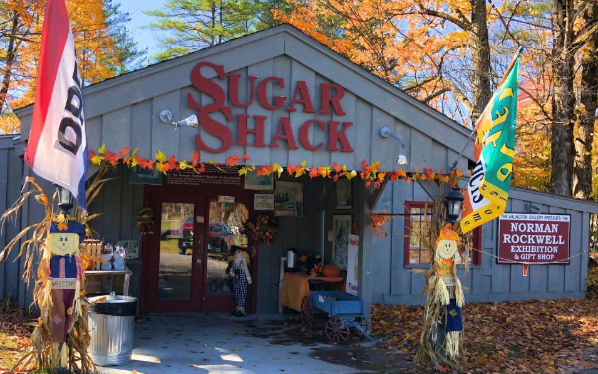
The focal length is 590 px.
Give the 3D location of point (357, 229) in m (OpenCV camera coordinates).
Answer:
(0.96, 0.69, 9.66)

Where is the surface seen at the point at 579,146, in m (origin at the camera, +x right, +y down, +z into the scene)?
(8.21, -1.20, 17.49)

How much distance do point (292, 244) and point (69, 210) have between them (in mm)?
5425

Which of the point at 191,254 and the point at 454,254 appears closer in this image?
the point at 454,254

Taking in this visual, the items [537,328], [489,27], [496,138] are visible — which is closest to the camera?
[496,138]

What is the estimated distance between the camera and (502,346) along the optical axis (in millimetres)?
8997

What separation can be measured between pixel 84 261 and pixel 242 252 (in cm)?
357

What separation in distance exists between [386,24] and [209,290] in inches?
408

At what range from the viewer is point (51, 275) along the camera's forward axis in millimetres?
6093

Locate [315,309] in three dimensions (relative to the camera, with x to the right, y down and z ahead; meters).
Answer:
(0.26, 1.99, 9.69)

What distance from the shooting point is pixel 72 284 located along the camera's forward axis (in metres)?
6.16

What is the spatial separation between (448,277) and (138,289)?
5534 mm

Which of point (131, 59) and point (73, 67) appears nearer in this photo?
point (73, 67)

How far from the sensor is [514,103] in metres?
7.19

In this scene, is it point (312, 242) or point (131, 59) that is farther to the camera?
point (131, 59)

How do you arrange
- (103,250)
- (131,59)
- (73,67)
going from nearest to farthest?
(73,67) → (103,250) → (131,59)

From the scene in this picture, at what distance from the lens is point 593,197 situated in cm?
1879

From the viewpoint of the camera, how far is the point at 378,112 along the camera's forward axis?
8175mm

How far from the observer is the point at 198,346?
27.6ft

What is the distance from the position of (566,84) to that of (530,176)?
357 inches

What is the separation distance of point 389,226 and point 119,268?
589cm

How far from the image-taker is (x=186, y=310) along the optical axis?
10951 millimetres

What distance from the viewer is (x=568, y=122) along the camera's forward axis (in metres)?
14.3
